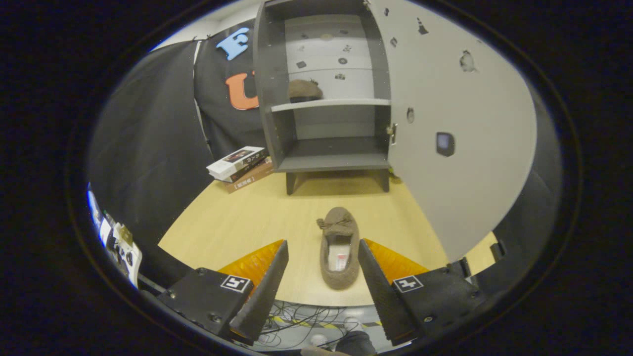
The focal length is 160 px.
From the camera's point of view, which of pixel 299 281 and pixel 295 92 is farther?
pixel 295 92

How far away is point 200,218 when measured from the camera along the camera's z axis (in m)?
0.447

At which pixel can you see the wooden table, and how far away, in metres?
(247,222), 0.442 metres

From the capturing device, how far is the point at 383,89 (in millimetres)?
435

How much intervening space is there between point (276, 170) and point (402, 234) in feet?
1.470

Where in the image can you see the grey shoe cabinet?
(326, 99)

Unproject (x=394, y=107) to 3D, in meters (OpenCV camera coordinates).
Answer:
(0.199, -0.228, 0.355)

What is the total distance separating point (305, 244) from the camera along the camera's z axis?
36.3cm

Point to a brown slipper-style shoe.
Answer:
[339, 249]

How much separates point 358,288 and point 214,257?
36.6 centimetres

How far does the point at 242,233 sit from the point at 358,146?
547mm

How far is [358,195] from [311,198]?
0.166 m

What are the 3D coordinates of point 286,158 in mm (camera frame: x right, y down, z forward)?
(-128, -89, 566)

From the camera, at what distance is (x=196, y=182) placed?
0.859 m

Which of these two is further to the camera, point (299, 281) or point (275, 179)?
point (275, 179)

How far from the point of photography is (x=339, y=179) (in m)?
0.666

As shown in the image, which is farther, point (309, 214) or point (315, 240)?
point (309, 214)

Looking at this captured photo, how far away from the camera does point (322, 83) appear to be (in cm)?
57.8

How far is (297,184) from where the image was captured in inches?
25.33

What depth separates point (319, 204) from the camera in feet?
1.689
